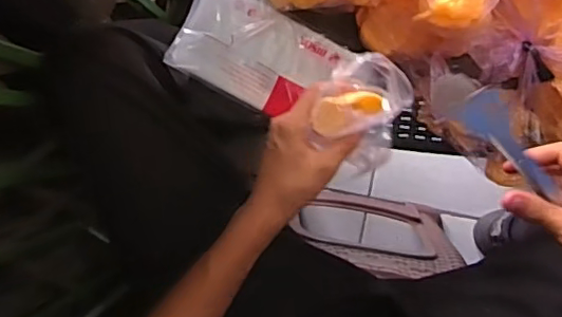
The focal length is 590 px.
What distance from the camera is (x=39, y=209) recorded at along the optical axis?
71.0 centimetres

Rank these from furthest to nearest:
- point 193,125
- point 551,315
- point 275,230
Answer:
1. point 193,125
2. point 551,315
3. point 275,230

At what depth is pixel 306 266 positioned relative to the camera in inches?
22.54

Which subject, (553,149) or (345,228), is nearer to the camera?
(553,149)

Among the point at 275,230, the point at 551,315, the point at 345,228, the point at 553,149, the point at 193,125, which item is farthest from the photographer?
the point at 345,228

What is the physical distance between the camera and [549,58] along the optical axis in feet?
1.91

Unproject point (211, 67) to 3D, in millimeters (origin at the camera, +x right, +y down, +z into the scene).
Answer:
(-76, -101, 655)

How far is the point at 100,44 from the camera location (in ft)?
1.85

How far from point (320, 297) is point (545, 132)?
0.30 metres

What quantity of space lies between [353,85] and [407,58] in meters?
0.14

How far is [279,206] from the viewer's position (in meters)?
0.51

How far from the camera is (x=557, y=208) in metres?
0.42

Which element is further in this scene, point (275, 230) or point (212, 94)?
point (212, 94)

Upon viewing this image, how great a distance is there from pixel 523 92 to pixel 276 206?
0.943 feet

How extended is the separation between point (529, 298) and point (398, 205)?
1.457ft

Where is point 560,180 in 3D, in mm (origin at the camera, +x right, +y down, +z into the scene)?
(212, 17, 450)

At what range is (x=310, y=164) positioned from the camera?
0.51m

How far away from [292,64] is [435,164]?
49.8 centimetres

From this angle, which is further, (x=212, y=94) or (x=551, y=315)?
(x=212, y=94)

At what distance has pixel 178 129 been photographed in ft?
2.07

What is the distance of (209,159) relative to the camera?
64.6 centimetres

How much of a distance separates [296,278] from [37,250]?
13.90 inches

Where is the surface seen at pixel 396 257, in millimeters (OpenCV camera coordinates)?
(142, 121, 724)
